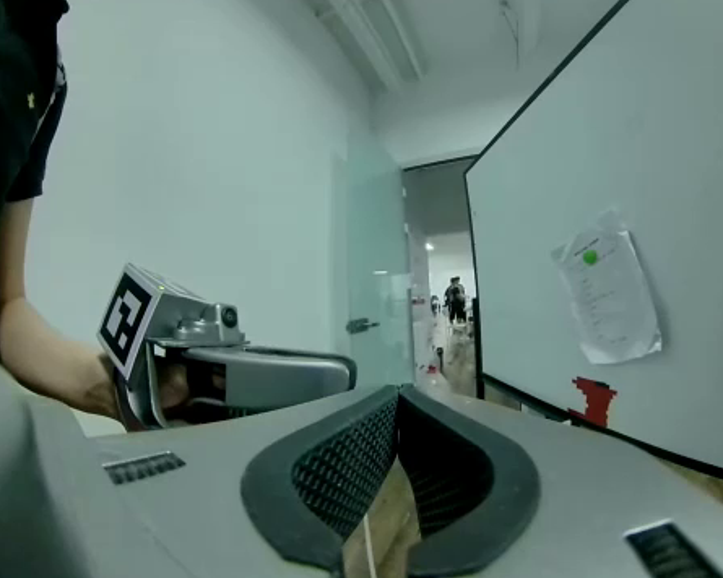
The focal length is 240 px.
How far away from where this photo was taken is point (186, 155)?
0.806 m

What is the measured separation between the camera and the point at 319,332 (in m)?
1.421

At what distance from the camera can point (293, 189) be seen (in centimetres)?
130.4

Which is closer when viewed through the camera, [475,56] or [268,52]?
[268,52]

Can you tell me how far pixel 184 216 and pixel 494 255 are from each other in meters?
1.155

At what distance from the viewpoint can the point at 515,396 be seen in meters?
0.639

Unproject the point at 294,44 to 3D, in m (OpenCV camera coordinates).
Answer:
(-0.544, -1.670, 1.238)

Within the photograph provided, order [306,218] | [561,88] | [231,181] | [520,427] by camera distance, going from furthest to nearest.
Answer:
[306,218]
[231,181]
[561,88]
[520,427]

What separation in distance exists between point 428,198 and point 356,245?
4.389 ft

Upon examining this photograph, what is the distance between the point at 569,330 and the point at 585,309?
2.87 inches

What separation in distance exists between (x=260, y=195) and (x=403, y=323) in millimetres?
1321

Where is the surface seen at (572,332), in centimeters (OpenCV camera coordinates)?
(48.0, 11.4, 44.4)

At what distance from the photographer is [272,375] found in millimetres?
128

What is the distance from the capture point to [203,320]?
18.6 cm

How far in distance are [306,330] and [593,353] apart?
1.241 m

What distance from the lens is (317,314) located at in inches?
55.95

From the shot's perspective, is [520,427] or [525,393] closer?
[520,427]

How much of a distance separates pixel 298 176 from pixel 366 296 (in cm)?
81.1

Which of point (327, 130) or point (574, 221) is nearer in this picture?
point (574, 221)

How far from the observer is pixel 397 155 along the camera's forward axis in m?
2.039

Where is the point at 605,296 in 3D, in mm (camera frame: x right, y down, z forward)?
(483, 29, 352)

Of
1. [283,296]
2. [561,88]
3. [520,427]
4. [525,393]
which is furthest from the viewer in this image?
[283,296]

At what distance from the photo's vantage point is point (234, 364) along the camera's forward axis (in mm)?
128
